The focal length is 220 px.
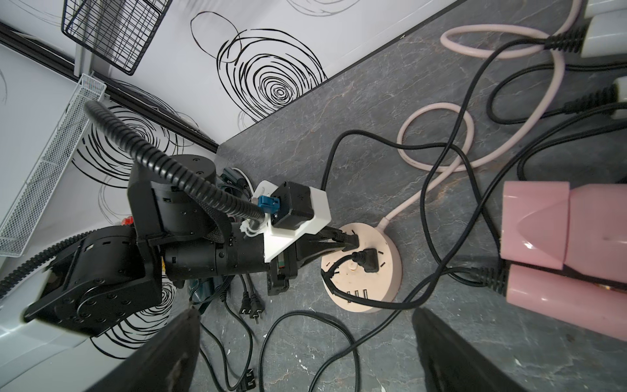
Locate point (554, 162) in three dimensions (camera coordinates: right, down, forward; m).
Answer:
(0.247, -0.030, 0.218)

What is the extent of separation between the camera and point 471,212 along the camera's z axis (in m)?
0.252

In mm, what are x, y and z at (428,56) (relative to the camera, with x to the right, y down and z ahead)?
(197, -210, 356)

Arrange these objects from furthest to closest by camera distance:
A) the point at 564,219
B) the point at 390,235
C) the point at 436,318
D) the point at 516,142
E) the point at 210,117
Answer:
the point at 210,117 → the point at 390,235 → the point at 516,142 → the point at 564,219 → the point at 436,318

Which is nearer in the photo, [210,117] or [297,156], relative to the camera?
[297,156]

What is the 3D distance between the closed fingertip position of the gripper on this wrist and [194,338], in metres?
0.047

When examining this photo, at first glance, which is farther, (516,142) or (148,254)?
(516,142)

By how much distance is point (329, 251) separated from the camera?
0.935ft

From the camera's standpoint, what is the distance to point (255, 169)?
616 millimetres

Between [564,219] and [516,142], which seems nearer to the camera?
[564,219]

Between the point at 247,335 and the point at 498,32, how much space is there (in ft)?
1.990

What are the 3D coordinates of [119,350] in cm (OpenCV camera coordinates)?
(-55.8, 43.0, 64.9)

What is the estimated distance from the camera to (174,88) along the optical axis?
698 mm

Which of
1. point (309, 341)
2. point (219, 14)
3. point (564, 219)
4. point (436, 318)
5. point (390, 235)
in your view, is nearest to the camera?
point (436, 318)

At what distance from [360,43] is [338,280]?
0.454 metres

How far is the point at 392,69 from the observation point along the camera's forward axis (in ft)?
1.304

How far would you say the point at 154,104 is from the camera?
767mm

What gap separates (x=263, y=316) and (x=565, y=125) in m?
0.472

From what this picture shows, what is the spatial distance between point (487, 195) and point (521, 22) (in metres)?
0.225

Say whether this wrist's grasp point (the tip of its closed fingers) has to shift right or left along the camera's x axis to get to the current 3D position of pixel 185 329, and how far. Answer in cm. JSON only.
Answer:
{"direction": "left", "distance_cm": 4.7}

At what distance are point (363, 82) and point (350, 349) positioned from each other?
1.399 feet

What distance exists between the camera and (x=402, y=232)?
29.6 centimetres

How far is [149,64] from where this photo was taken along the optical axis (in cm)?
62.6

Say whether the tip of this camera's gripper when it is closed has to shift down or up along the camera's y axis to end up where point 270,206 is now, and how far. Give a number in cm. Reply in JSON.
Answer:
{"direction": "up", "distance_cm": 4.2}

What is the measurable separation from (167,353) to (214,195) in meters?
0.071

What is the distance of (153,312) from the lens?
716 millimetres

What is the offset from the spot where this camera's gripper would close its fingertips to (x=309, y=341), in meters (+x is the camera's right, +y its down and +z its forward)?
(0.003, 0.158, 0.240)
